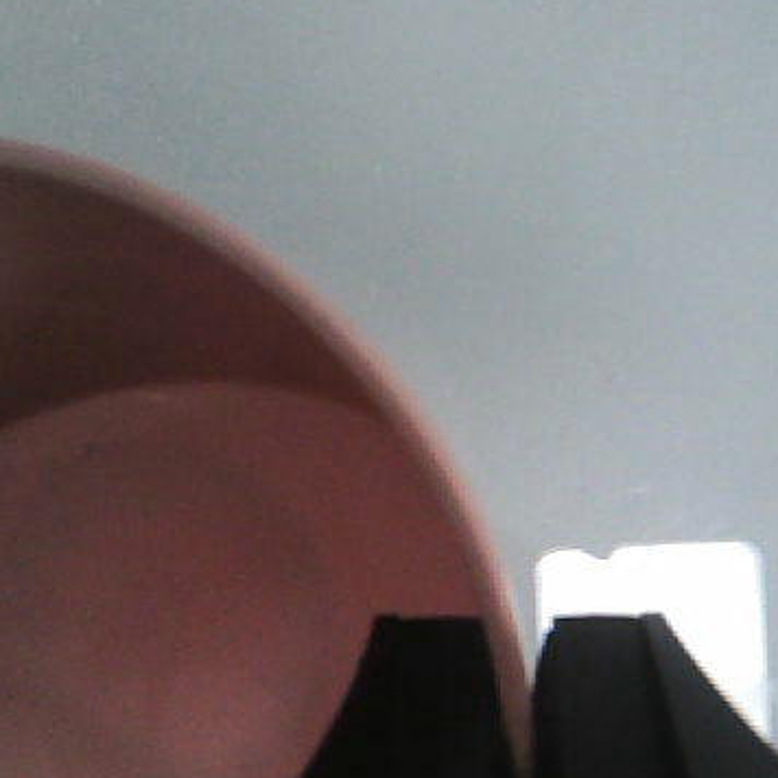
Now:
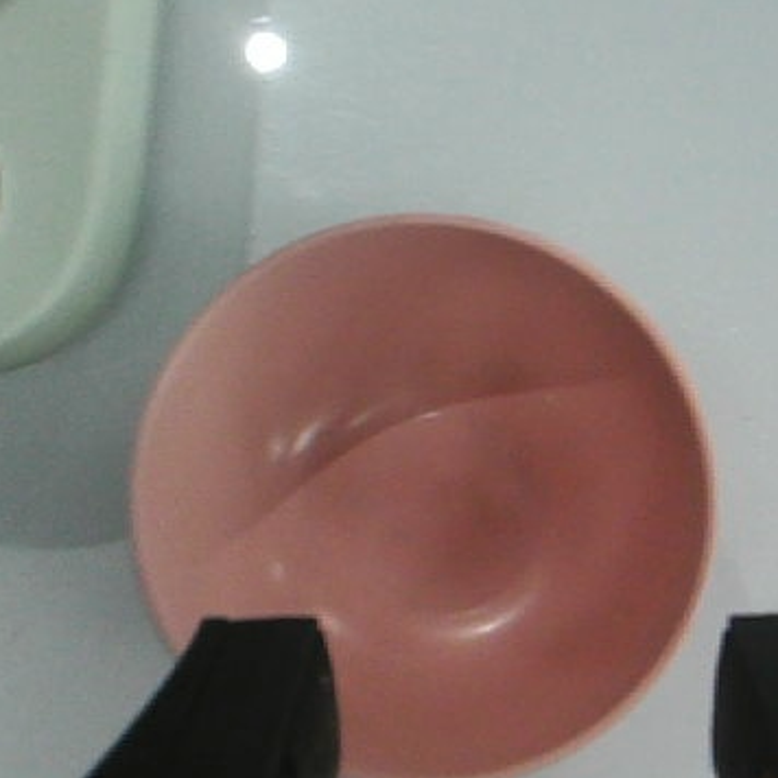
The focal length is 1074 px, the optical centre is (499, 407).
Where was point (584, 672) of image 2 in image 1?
hidden
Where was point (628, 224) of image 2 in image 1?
[451, 144]
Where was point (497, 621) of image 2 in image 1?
hidden
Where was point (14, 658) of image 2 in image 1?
out of view
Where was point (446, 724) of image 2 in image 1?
out of view
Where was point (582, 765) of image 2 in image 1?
out of view
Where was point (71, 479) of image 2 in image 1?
out of view
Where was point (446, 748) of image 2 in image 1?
out of view
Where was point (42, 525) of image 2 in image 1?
out of view
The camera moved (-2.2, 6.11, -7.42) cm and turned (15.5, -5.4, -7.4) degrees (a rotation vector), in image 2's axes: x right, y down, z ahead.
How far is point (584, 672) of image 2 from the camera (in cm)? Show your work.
In image 1: hidden, so can't triangulate
Depth by eye: about 26.2 cm
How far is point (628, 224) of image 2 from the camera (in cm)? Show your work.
In image 1: (451, 144)
Lens distortion: small
Corrected for the turn = (451, 144) rotated by (-15.5, 5.4, 7.4) degrees = (567, 442)
Disparity in y = 442 - 224 = 218 px
Pixels from centre = 442 - 407 = 35 px
Depth = (focal length * move down - pixels from centre * move ahead) / disparity = (1074 * 6.11 - 35 * (-7.42)) / 218 = (6562.14 - (-259.7)) / 218 = 6821.84 / 218 = 31.3 cm
